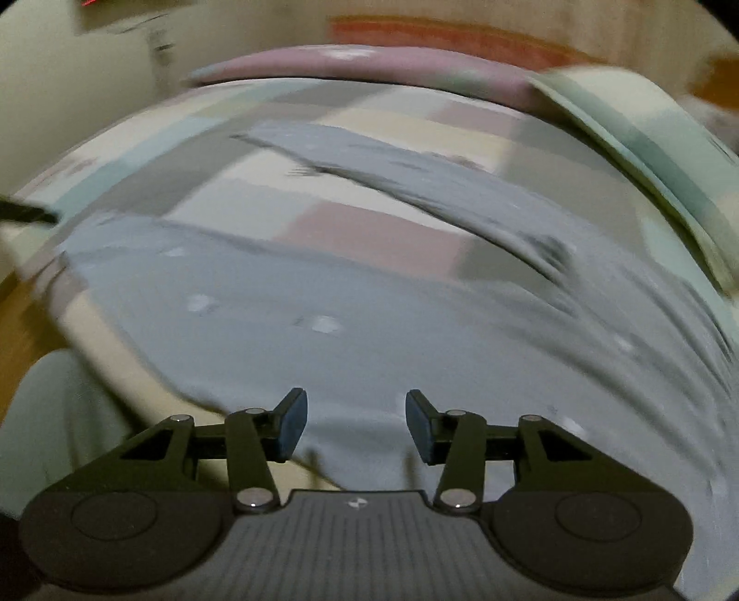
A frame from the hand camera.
| depth separation the spot at pixel (x=330, y=480) to the spot at pixel (x=336, y=405) | 32 millimetres |
| measured depth of the spot at pixel (x=457, y=337) | 249 millimetres |
| the spot at pixel (x=131, y=329) vs the spot at pixel (x=336, y=182) nearer camera | the spot at pixel (x=131, y=329) |
| proximity winner the spot at pixel (x=75, y=351) vs the spot at pixel (x=528, y=183) | the spot at pixel (x=75, y=351) |
